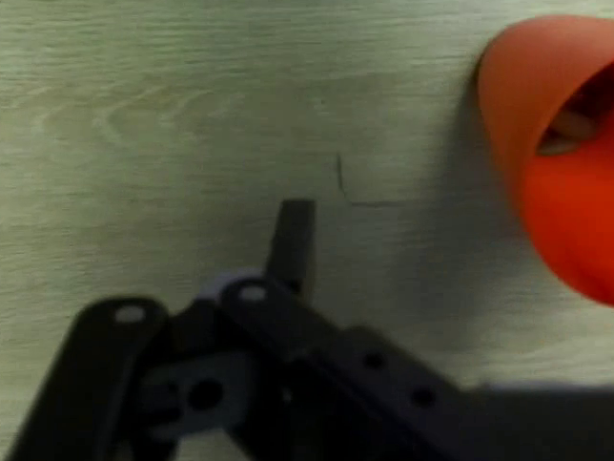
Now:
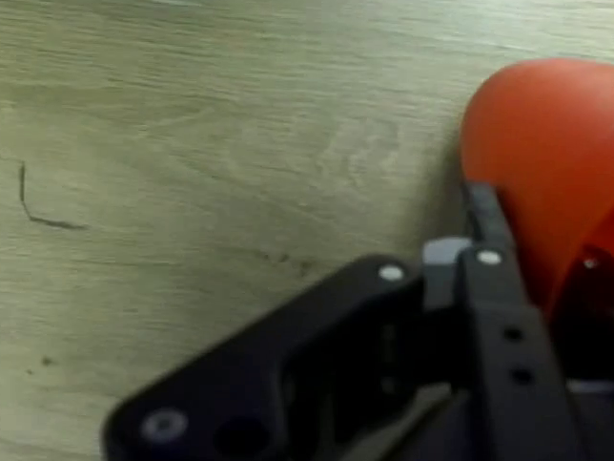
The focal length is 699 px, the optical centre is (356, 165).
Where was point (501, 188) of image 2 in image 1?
moved
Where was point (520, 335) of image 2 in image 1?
on the gripper
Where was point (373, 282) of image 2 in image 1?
on the gripper
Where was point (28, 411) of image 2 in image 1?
hidden
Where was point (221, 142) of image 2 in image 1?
hidden
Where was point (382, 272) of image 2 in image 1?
on the gripper
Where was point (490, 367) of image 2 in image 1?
on the gripper
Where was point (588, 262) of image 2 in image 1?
on the gripper
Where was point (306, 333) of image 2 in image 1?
on the gripper
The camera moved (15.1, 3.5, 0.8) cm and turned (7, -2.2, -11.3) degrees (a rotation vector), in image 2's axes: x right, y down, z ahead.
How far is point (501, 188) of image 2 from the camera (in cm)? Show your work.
In image 1: it moved, so can't triangulate
Estimated depth ≈ 17.4 cm
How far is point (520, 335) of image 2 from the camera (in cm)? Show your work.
In image 1: it moves with the camera, so can't triangulate
Estimated depth ≈ 10.1 cm
